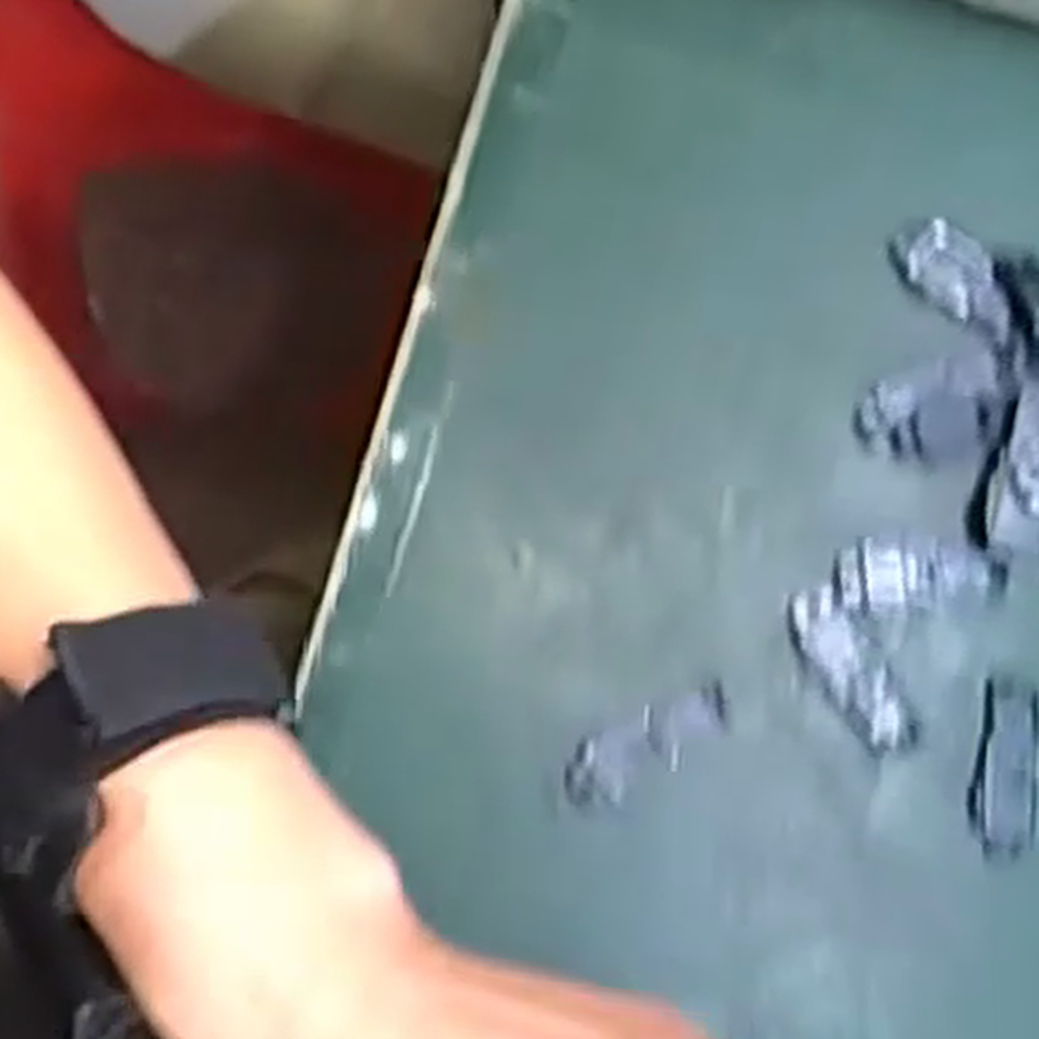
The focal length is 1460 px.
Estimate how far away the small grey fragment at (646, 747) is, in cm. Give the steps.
Edge pixels: (563, 790), (733, 704)
Physical span ≈ 4.2 cm
Span in pixels = √((733 - 563)² + (790 - 704)²) = 191 px
Depth = focal length · physical span / span in pixels = 1460 · 4.2 / 191 = 32.1 cm
